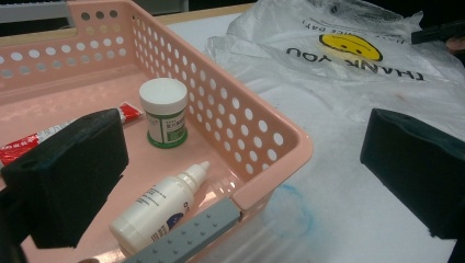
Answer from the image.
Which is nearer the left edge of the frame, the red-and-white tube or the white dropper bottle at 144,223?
The red-and-white tube.
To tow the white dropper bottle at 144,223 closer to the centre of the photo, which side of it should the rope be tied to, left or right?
Right.
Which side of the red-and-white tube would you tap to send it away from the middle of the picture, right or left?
Right.
